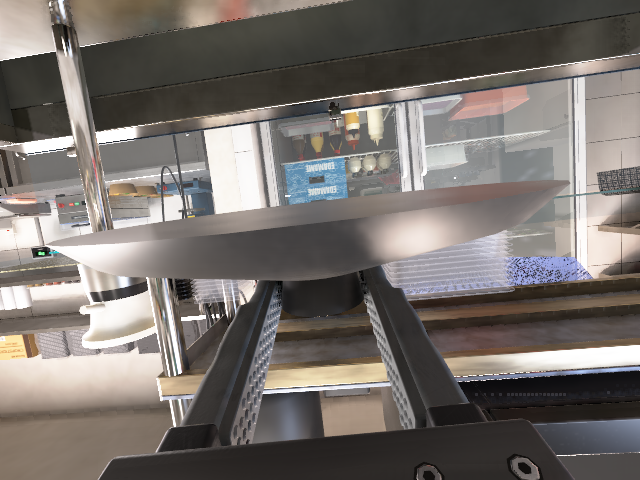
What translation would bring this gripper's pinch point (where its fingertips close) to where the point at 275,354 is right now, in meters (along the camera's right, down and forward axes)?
(-0.086, 0.199, 0.391)

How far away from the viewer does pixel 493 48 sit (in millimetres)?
589

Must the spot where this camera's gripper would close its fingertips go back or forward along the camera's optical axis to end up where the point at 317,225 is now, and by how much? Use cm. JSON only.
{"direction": "back", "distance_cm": 11.7}

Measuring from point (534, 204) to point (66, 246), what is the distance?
108mm

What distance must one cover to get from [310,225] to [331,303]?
0.297 ft

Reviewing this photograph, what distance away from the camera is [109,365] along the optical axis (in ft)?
8.37

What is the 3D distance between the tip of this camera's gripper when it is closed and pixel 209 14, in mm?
342

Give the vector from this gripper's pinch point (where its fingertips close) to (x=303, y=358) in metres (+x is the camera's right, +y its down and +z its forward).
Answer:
(-0.031, 0.195, 0.364)

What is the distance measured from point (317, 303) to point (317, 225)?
9.0 centimetres

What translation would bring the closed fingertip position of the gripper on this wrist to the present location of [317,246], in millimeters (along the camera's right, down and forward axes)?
(-1, -20, -112)

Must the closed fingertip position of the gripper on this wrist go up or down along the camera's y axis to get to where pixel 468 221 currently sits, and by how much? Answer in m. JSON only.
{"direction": "up", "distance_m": 0.025}

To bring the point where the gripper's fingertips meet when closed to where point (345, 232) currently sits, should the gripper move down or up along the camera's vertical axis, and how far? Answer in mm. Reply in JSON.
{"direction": "up", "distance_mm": 23}

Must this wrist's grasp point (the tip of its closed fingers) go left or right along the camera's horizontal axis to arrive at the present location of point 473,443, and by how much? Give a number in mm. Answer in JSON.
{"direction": "right", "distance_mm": 26}

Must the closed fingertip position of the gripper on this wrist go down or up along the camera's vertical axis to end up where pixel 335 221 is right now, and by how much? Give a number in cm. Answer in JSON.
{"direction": "up", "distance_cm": 2.5}

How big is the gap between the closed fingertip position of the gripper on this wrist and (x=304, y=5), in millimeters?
331

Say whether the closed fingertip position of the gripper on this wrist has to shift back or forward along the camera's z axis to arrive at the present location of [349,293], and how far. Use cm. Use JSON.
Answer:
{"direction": "back", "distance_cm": 2.9}

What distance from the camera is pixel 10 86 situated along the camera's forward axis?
0.67 meters

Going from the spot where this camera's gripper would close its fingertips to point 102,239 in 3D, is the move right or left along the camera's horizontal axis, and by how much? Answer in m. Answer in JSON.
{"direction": "left", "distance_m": 0.056}

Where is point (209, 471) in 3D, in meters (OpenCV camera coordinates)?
(-0.020, 0.041, 0.052)

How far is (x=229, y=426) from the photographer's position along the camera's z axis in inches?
2.84
